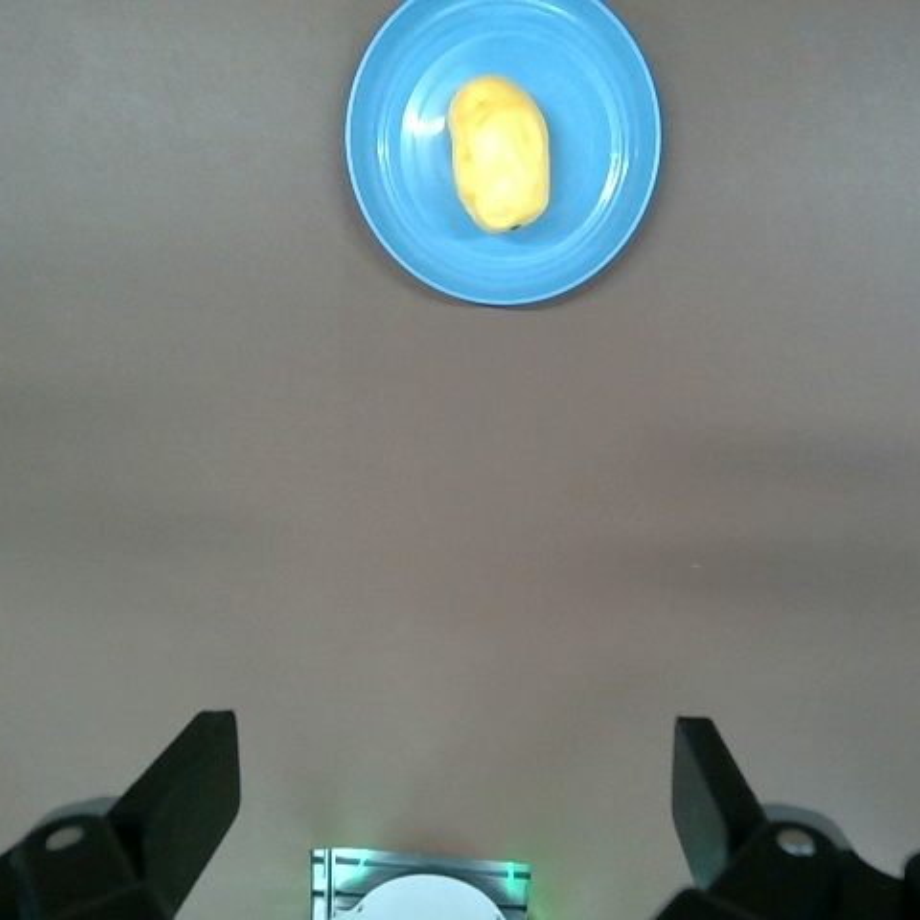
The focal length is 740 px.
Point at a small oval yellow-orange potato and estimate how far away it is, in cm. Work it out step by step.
Location: (497, 154)
Edge pixels: (490, 78), (512, 229)
Apparent size = √((512 - 490)² + (229 - 78)²) = 153 px
True size ≈ 8.9 cm
Distance = focal length × true size / apparent size = 740 × 8.9 / 153 = 43.0 cm
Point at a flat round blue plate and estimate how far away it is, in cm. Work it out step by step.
Location: (395, 194)
Edge pixels: (347, 153), (660, 153)
Apparent size = 660 - 347 = 313 px
True size ≈ 20.1 cm
Distance = focal length × true size / apparent size = 740 × 20.1 / 313 = 47.5 cm
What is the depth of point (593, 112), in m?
0.474
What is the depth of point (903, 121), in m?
0.480
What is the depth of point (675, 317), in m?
0.515
